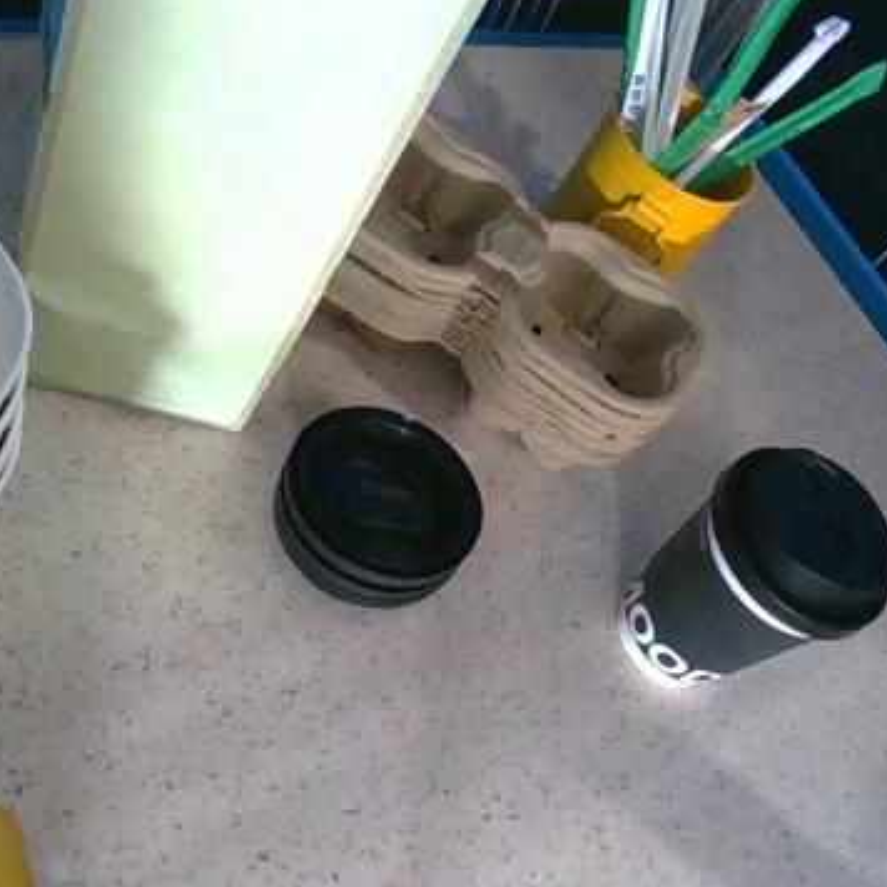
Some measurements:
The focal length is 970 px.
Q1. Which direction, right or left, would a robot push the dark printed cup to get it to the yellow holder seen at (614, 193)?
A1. Left.

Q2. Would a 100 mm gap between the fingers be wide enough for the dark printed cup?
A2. Yes.

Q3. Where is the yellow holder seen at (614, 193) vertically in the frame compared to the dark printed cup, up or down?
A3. Up.

